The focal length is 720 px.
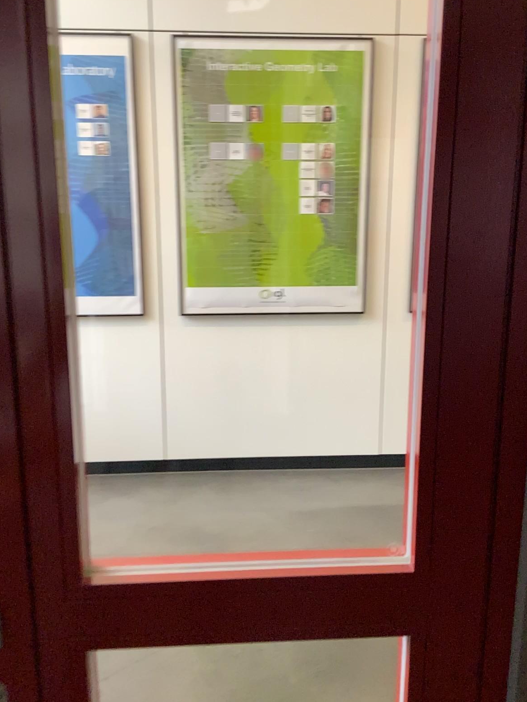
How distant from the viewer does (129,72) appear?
3213 mm

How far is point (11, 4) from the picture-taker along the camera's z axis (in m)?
0.71

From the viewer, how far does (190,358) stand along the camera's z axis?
3417 mm

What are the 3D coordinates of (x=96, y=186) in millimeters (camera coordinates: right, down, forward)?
(-809, -795, 3454)

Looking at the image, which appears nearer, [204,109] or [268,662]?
[268,662]

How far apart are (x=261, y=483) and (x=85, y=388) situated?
3.26ft

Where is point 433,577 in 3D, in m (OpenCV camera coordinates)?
(0.21, 0.28, 0.91)

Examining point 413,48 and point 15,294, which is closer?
point 15,294

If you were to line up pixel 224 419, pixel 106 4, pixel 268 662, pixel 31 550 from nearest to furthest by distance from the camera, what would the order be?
pixel 31 550 → pixel 268 662 → pixel 106 4 → pixel 224 419

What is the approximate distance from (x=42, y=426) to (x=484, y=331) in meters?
0.52

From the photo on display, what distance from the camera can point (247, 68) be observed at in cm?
325

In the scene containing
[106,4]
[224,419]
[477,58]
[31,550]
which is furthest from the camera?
[224,419]

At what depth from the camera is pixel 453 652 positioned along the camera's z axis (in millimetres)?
940

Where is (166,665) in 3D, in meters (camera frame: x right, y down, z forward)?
(-0.30, 0.99, 2.33)

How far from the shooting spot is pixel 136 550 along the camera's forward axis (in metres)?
2.91

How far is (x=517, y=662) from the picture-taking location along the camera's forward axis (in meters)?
0.95

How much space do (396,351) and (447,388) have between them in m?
2.92

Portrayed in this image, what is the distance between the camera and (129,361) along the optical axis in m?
3.58

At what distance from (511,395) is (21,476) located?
1.91ft

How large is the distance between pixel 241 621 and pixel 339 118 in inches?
112

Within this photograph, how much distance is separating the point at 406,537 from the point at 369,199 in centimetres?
274

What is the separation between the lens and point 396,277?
364cm

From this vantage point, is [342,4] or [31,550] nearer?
[31,550]
